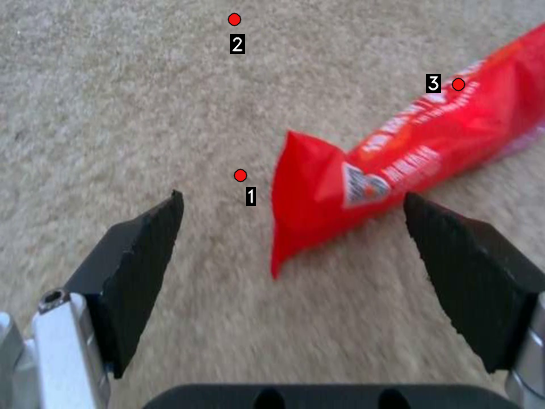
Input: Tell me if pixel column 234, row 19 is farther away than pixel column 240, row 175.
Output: yes
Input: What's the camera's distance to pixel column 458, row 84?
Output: 0.162 m
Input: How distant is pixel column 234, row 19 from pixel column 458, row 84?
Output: 0.174 m
